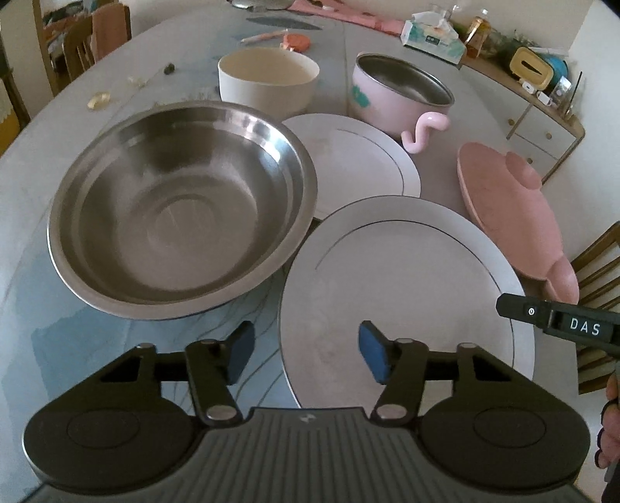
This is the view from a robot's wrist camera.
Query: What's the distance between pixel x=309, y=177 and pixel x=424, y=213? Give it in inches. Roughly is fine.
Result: Best guess: 4 in.
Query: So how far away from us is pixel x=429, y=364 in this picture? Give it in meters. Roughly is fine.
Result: Looks like 0.08 m.
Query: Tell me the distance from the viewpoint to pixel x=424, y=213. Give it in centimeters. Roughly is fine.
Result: Roughly 21 cm.
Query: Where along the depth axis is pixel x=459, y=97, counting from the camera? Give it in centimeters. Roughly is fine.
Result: 46 cm or so.
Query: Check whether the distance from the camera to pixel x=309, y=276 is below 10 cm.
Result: no
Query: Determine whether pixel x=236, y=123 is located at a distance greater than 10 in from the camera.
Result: no
